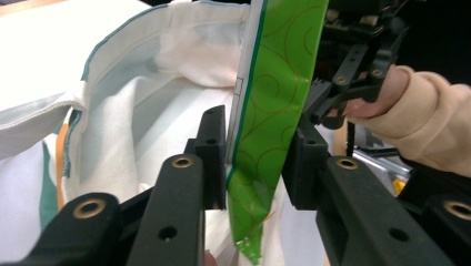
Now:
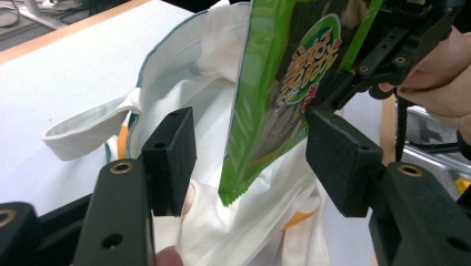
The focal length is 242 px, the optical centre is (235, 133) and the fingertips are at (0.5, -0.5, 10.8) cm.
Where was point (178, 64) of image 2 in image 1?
[133, 59]
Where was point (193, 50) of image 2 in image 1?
[151, 45]
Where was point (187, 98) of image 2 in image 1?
[142, 96]
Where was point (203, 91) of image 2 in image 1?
[161, 90]
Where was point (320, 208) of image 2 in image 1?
[276, 213]
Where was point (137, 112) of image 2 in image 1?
[79, 108]
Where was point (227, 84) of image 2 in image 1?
[187, 84]
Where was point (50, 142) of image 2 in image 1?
out of view
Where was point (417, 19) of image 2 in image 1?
[372, 37]
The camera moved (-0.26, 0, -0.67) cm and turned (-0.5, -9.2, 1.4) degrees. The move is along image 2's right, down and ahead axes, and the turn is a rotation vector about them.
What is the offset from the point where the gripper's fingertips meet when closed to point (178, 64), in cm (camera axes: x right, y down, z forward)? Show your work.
In image 1: (133, 59)
Lens distortion: small
With the camera's turn undone = (133, 59) rotated by (0.5, 9.2, -1.4) degrees = (174, 63)
Disparity in x = 174 - 178 = -4 px, too small to triangulate
Depth by eye: about 26.5 cm
Right of the camera = (x - centre x) * depth / focal length = (178 - 235) * 26.5 / 242 = -6.2 cm
Down from the camera = (y - centre y) * depth / focal length = (64 - 133) * 26.5 / 242 = -7.6 cm
From the fingertips = (right, down, depth) - fingertips = (-6.2, -7.6, 26.5) - (0.5, -0.5, 10.8) = (-6.7, -7.1, 15.7) cm
Would closing now pinch that exact spot? no
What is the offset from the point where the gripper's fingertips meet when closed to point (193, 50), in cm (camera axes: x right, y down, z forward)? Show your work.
In image 1: (151, 45)
Lens distortion: small
With the camera's turn undone = (151, 45) rotated by (0.5, 9.2, -1.4) degrees = (190, 48)
Disparity in x = 190 - 193 = -3 px, too small to triangulate
Depth by eye: about 28.1 cm
Right of the camera = (x - centre x) * depth / focal length = (193 - 235) * 28.1 / 242 = -4.9 cm
Down from the camera = (y - centre y) * depth / focal length = (50 - 133) * 28.1 / 242 = -9.6 cm
From the fingertips = (right, down, depth) - fingertips = (-4.9, -9.6, 28.1) - (0.5, -0.5, 10.8) = (-5.4, -9.1, 17.3) cm
Would closing now pinch that exact spot? no
